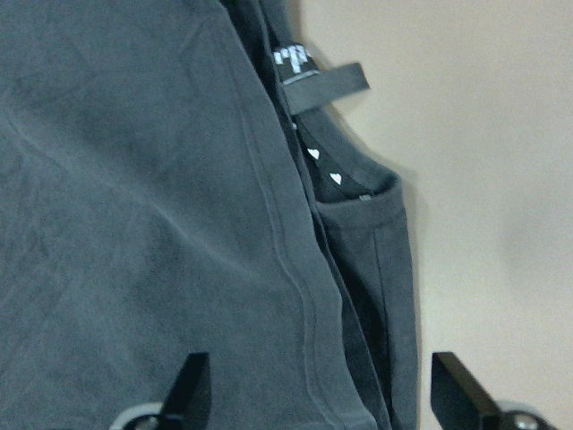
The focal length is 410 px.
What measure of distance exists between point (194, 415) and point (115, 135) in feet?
0.594

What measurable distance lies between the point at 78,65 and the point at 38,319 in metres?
0.164

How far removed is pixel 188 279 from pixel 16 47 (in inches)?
6.88

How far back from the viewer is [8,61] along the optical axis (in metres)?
0.248

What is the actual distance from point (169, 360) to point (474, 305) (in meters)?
0.177

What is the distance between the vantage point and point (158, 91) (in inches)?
9.74

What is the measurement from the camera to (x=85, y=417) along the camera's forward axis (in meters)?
0.260

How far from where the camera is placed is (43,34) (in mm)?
251

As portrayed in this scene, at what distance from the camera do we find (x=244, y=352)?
0.244 metres

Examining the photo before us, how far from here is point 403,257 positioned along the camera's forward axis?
22.1 centimetres

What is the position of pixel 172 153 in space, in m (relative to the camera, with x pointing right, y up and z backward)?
(-0.068, 0.036, -0.246)

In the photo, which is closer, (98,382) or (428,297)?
(428,297)

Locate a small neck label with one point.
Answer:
(314,75)

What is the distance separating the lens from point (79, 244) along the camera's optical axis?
259mm

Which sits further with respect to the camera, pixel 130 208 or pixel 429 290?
pixel 130 208

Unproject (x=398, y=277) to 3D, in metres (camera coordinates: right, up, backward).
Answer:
(0.060, -0.034, -0.222)

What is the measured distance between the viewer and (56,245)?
26.2 centimetres
